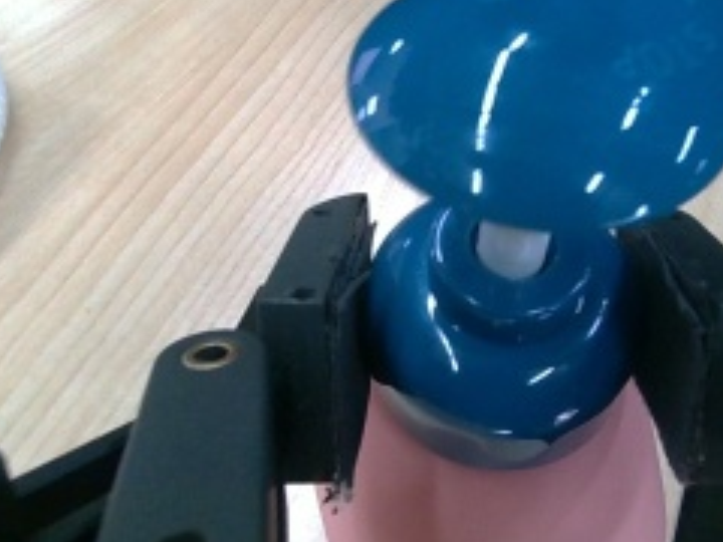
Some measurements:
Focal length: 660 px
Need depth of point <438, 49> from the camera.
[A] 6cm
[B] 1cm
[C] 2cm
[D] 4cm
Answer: [A]
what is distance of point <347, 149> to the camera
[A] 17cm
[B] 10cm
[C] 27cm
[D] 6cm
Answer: [C]
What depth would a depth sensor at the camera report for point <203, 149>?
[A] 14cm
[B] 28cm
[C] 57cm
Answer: [B]
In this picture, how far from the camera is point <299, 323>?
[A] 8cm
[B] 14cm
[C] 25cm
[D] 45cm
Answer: [A]
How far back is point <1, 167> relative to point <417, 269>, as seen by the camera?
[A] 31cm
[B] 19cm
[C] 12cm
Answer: [B]
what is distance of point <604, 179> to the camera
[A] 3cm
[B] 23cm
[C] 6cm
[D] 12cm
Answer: [C]
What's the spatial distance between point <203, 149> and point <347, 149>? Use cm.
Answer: 6cm.
